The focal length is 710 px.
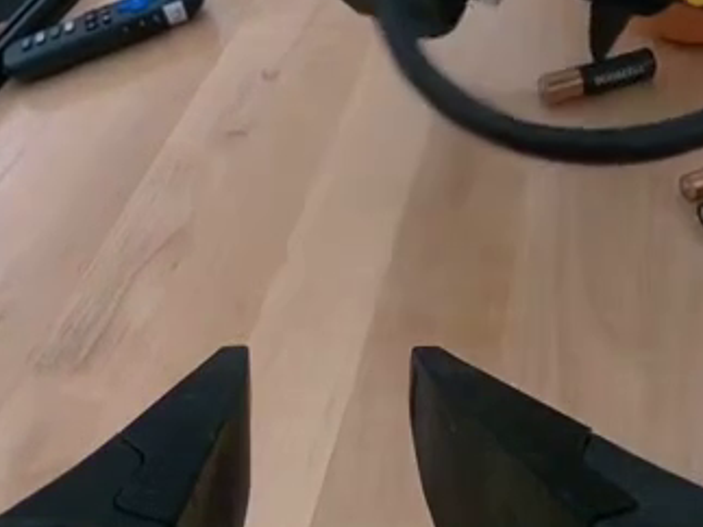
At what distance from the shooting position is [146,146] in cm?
37.6

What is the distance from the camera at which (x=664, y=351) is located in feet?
0.787

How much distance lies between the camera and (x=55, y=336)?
296 millimetres

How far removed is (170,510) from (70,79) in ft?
1.467

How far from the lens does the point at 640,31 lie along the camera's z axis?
35.2 cm

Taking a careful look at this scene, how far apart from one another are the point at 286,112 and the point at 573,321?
0.622 feet

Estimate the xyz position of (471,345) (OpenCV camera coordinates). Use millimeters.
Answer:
(41, 29, 255)

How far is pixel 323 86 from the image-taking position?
379 mm

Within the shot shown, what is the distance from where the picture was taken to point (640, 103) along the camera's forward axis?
0.320 m

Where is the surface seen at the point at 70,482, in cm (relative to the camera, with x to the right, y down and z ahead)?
(-2.6, 2.0, 6.2)

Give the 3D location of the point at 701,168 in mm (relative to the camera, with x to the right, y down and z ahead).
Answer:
(135, -37, 289)

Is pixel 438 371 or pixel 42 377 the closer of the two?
pixel 438 371

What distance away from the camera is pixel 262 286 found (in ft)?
0.960

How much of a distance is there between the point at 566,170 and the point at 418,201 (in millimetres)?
61

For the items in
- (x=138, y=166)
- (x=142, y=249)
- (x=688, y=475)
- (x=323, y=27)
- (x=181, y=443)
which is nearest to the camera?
(x=181, y=443)

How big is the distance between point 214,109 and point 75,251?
11.3 centimetres

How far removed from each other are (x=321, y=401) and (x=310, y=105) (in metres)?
0.177

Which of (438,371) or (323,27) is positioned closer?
(438,371)

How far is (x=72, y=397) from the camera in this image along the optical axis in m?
0.273

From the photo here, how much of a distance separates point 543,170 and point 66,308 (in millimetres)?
216

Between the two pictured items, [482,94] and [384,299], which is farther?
[482,94]

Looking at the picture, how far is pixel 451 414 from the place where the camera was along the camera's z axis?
0.291ft

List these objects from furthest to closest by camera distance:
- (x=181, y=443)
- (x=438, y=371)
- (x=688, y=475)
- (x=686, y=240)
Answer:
(x=686, y=240) > (x=688, y=475) > (x=438, y=371) > (x=181, y=443)
